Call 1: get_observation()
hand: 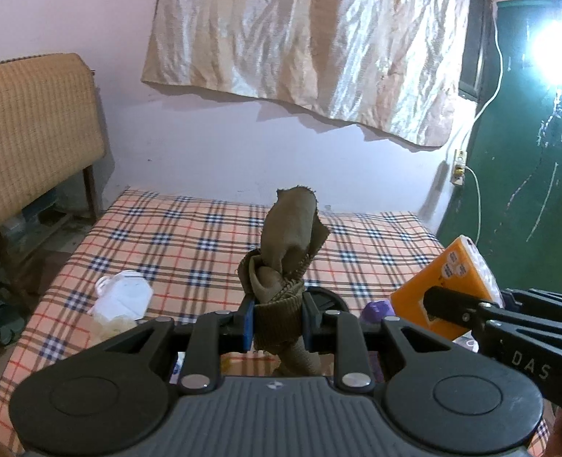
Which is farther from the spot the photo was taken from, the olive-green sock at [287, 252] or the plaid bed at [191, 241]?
plaid bed
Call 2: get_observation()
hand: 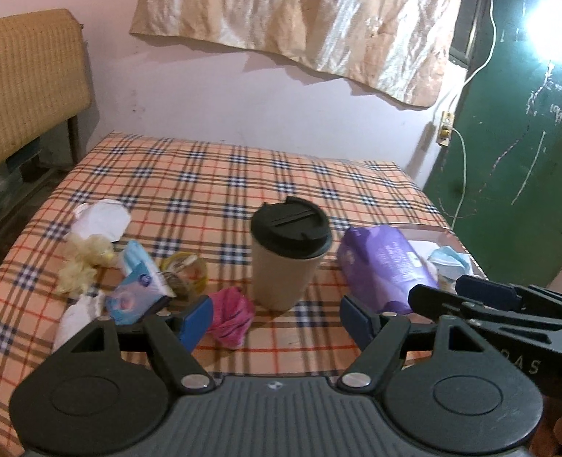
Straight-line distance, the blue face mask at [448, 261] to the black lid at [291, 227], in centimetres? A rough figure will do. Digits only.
33
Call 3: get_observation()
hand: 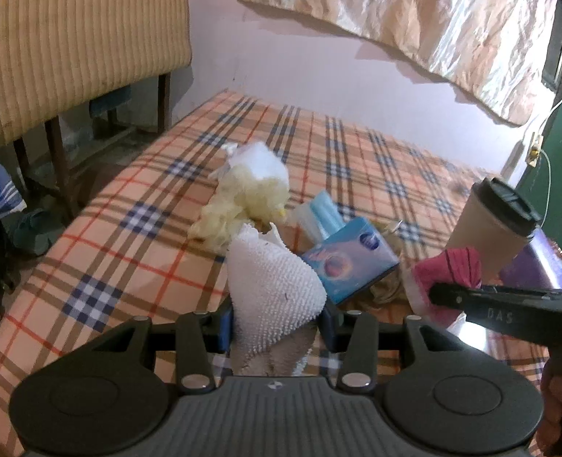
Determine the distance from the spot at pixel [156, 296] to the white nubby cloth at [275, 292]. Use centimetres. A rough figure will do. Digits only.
12
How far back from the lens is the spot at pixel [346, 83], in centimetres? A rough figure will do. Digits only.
92
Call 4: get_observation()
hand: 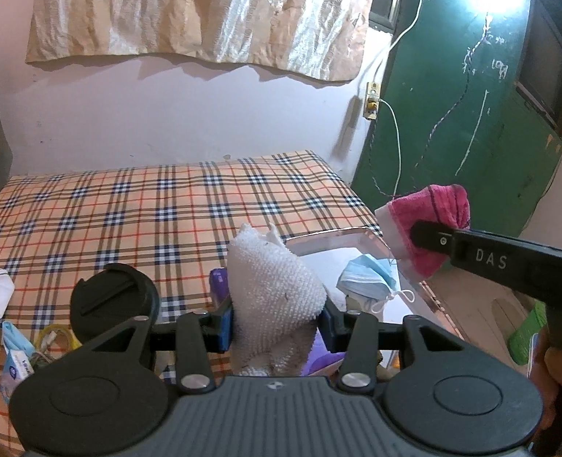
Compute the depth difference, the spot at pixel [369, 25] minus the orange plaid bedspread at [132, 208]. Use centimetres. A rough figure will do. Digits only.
40
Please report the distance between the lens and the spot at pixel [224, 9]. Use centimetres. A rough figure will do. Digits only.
66
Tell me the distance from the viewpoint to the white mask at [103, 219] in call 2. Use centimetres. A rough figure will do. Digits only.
32
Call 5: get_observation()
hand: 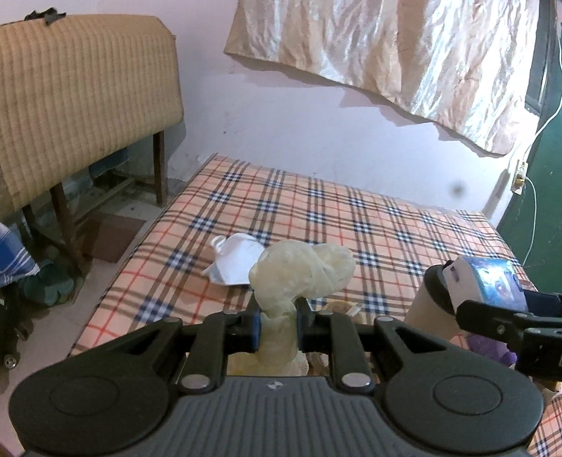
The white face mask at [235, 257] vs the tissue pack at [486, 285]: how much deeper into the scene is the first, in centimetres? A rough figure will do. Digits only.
21
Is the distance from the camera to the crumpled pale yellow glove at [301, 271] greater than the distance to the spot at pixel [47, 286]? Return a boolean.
false
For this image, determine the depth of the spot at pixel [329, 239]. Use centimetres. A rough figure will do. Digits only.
49
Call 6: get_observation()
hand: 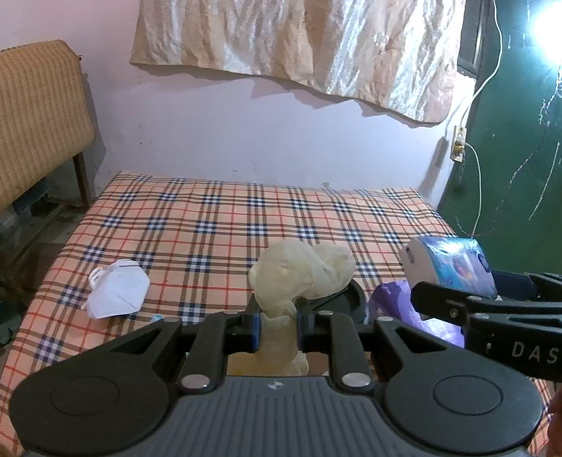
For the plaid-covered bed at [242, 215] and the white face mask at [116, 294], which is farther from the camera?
plaid-covered bed
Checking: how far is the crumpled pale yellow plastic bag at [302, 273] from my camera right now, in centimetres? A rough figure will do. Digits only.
13
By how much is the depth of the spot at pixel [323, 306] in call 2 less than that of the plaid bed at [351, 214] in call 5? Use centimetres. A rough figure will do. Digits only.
23
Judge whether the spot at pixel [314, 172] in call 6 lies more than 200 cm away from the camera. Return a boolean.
false
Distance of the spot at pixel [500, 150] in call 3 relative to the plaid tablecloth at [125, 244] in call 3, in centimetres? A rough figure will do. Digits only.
139
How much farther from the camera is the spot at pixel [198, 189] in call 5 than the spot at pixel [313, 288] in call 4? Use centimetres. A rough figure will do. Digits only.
42
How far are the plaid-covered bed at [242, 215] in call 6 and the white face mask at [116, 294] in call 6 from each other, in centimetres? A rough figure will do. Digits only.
30
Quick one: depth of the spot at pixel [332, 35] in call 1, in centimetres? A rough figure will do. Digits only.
78
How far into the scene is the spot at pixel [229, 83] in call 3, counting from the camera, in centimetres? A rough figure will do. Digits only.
98
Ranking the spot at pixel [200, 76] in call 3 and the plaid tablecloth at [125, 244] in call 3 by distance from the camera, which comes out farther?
spot at pixel [200, 76] in call 3
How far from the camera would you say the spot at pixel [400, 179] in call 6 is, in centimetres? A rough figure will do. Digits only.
116
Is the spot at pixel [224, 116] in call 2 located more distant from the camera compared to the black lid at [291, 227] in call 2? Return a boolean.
true
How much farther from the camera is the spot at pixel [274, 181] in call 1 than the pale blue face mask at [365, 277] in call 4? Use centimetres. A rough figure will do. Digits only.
75
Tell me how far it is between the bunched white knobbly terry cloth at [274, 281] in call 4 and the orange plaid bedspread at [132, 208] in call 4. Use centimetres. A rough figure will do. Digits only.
42
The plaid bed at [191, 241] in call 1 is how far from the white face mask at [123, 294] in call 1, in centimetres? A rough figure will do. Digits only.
21
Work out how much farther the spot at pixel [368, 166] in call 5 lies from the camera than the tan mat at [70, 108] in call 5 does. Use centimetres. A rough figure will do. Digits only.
61
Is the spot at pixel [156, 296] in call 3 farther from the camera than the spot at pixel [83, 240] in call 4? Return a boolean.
false
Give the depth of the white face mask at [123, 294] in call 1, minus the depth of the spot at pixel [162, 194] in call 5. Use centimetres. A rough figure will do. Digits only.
-82
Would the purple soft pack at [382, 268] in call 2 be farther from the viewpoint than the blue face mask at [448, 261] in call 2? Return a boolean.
false
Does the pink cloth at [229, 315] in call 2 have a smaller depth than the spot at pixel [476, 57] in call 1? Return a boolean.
true
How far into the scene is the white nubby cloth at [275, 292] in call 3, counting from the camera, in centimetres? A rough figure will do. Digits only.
12
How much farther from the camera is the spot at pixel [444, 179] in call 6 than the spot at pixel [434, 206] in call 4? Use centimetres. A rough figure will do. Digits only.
100
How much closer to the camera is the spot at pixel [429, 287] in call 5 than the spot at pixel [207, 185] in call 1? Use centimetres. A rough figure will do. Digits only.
85
